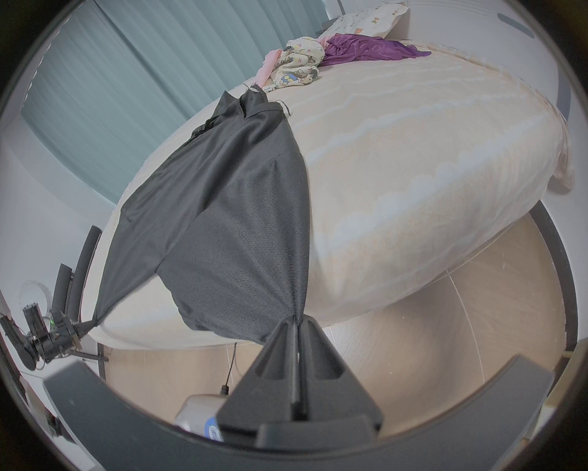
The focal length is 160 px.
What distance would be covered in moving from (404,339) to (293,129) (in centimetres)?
53.7

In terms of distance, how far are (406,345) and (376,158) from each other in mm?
485

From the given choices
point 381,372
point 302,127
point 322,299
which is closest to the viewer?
point 322,299

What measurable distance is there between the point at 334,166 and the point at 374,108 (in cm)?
10.4

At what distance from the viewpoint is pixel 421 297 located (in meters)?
0.365

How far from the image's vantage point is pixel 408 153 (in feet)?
0.314

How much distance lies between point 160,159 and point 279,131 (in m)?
0.692

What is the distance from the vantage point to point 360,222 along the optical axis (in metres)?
0.095

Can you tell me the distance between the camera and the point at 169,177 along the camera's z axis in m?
0.276

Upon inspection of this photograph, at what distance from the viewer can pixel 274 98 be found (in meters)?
0.268

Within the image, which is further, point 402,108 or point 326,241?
point 402,108

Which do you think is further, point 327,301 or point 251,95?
point 251,95

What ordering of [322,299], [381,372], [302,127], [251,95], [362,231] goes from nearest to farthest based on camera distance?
[362,231]
[322,299]
[302,127]
[251,95]
[381,372]

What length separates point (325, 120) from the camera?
0.154 metres

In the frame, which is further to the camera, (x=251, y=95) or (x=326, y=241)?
(x=251, y=95)

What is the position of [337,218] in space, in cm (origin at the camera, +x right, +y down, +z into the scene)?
(2.8, -1.1, 10.0)

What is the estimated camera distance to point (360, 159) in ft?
0.357

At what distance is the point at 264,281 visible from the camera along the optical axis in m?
0.100

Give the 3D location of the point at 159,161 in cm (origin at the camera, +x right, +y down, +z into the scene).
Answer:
(-55.9, -30.7, 49.6)

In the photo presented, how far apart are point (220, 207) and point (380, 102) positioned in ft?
0.700

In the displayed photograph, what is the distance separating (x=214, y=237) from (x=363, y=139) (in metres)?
0.150

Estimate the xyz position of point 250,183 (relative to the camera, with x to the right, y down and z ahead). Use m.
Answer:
(-0.037, -0.045, 0.129)

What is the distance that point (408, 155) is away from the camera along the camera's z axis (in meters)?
0.095
